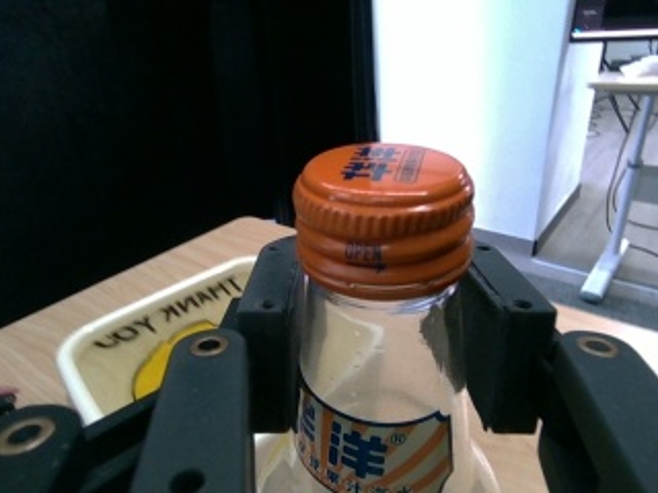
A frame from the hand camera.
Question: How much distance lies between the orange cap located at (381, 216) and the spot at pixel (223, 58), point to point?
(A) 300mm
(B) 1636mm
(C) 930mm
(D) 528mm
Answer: (B)

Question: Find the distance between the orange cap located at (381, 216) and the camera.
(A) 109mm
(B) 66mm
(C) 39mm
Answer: (B)

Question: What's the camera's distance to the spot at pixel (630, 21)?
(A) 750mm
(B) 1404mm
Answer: (B)

